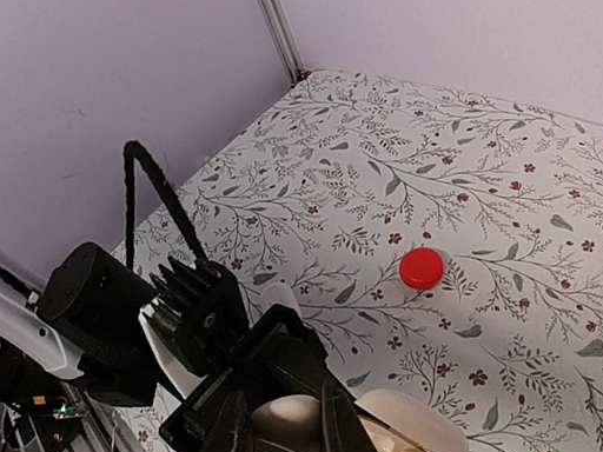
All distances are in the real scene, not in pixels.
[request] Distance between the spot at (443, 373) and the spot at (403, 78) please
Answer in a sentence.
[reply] It comes to 54cm.
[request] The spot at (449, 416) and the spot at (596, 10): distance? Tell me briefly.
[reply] Around 51cm, point to point.
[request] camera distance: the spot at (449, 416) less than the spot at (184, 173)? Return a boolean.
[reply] true
